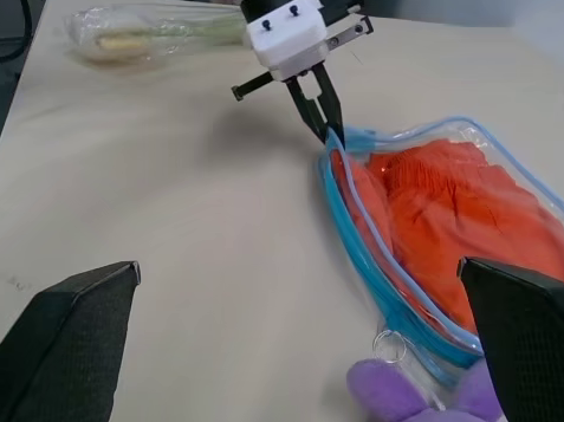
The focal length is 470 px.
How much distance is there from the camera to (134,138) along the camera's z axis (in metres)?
0.387

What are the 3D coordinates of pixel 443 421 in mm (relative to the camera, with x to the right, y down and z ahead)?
(69, 90, 194)

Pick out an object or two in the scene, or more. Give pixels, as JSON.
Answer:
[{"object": "thin clear bag", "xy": [148, 32]}]

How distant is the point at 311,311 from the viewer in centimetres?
27.4

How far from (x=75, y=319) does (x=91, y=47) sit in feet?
1.465

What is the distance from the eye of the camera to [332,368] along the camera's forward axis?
0.246m

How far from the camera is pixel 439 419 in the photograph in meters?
0.195

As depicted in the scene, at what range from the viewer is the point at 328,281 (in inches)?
11.55

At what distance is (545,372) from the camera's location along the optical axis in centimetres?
7.0

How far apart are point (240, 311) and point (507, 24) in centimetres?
90.1

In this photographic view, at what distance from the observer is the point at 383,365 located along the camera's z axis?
0.219 metres

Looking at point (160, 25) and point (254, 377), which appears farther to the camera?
point (160, 25)

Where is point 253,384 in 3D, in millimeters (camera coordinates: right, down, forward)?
(-14, 89, 233)

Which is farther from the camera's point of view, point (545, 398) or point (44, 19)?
point (44, 19)

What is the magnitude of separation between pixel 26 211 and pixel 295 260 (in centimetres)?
17.9

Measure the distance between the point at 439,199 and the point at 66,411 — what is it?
32.1 centimetres

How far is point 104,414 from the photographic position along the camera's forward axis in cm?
7.9

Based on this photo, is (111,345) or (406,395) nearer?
(111,345)
